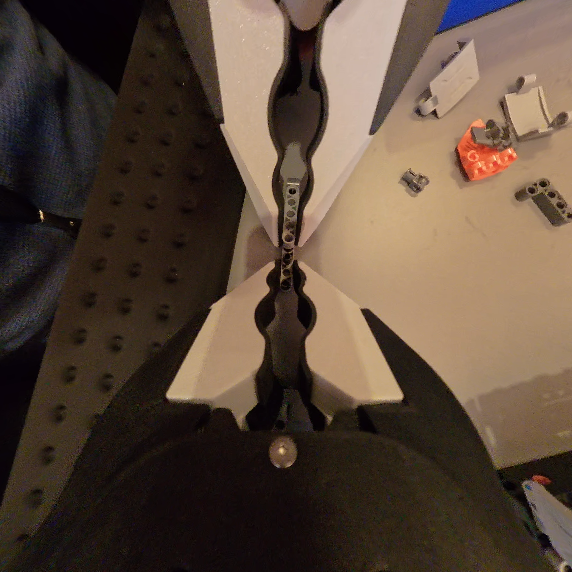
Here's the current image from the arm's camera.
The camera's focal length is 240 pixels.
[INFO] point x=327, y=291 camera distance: 10.5 cm
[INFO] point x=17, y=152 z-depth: 14.4 cm
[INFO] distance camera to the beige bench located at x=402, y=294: 15.1 cm
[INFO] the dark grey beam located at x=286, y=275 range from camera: 14.3 cm
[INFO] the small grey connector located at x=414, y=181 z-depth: 15.4 cm
